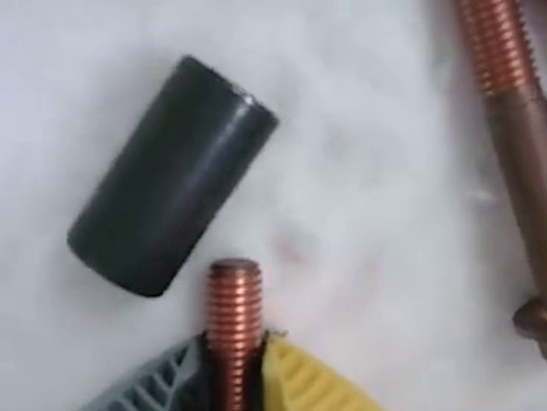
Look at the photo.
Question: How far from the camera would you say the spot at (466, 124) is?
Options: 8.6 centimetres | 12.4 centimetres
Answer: 12.4 centimetres

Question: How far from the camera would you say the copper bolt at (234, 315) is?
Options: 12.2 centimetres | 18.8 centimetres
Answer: 12.2 centimetres

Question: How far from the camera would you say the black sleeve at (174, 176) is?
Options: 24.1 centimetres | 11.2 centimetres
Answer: 11.2 centimetres

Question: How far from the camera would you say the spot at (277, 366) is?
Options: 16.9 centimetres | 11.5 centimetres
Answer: 11.5 centimetres

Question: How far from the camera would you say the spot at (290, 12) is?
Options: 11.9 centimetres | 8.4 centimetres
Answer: 11.9 centimetres

